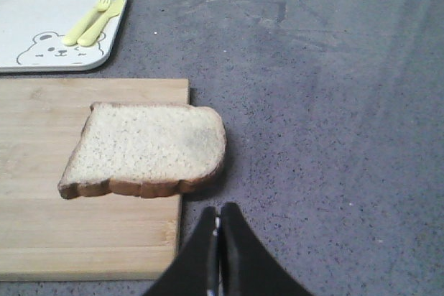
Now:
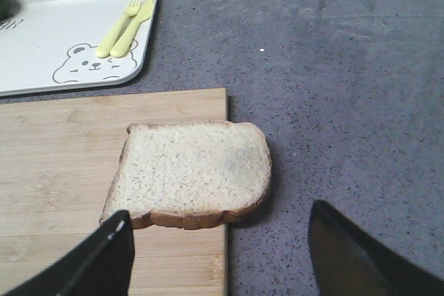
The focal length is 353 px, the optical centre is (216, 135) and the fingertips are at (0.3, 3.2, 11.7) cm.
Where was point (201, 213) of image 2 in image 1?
[158, 181]
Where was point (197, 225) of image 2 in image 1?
[154, 193]
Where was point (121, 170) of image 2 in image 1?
[82, 142]
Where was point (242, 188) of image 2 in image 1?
[198, 161]
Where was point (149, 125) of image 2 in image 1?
[112, 104]
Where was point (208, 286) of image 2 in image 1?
[160, 246]
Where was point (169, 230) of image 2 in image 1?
[126, 199]
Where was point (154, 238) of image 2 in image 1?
[111, 205]
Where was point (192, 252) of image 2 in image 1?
[147, 217]
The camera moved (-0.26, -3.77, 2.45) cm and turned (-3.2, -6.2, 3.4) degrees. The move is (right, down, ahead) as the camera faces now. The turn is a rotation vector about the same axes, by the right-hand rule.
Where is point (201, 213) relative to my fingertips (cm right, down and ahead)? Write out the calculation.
In image 1: (158, 181)
Lens distortion: small
Without the rotation = (158, 181) rotated by (3.2, 6.2, -3.4) degrees = (199, 163)
Parallax in y = 163 − 213 = -50 px
Pixels from centre = 163 − 135 = 28 px
Depth = (focal length × move down − pixels from centre × move ahead) ÷ parallax = (353 × (-3.77) − 28 × 2.45) ÷ (-50) = (-1330.81 − 68.6) ÷ (-50) = -1399.41 ÷ (-50) = 28.0 cm
Right of the camera = (x − centre x) × depth ÷ focal length = (201 − 216) × 28.0 ÷ 353 = -1.2 cm
Down from the camera = (y − centre y) × depth ÷ focal length = (213 − 135) × 28.0 ÷ 353 = 6.2 cm
Offset = (right, down, depth) − fingertips = (-1.2, 6.2, 28.0) − (0.3, 3.2, 11.7) = (-1.5, 3.0, 16.3) cm
Is that point where the fingertips would close? no
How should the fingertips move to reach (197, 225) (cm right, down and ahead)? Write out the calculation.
In image 1: (154, 193)
Lens distortion: small
Without the rotation = (154, 193) rotated by (3.2, 6.2, -3.4) degrees = (196, 175)
Parallax in y = 175 − 225 = -50 px
Pixels from centre = 175 − 135 = 40 px
Depth = (focal length × move down − pixels from centre × move ahead) ÷ parallax = (353 × (-3.77) − 40 × 2.45) ÷ (-50) = (-1330.81 − 98) ÷ (-50) = -1428.81 ÷ (-50) = 28.6 cm
Right of the camera = (x − centre x) × depth ÷ focal length = (197 − 216) × 28.6 ÷ 353 = -1.5 cm
Down from the camera = (y − centre y) × depth ÷ focal length = (225 − 135) × 28.6 ÷ 353 = 7.3 cm
Offset = (right, down, depth) − fingertips = (-1.5, 7.3, 28.6) − (0.3, 3.2, 11.7) = (-1.8, 4.1, 16.9) cm
Is that point where the fingertips would close? no
